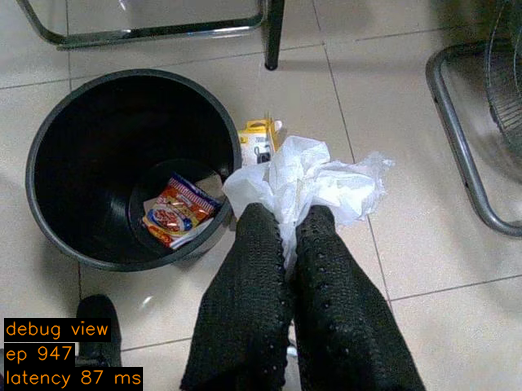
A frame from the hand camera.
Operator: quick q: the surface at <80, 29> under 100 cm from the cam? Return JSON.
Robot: {"value": true}
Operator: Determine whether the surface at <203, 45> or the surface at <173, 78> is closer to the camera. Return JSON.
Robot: {"value": "surface at <173, 78>"}
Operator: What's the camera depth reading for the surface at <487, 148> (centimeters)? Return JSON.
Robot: {"value_cm": 73}
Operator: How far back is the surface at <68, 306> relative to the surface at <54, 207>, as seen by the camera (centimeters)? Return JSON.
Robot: {"value_cm": 21}
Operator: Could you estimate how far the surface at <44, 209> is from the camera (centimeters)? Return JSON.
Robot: {"value_cm": 40}
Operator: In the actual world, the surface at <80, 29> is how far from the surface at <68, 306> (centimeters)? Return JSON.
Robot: {"value_cm": 62}
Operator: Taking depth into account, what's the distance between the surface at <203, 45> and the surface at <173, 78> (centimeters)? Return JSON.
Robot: {"value_cm": 38}
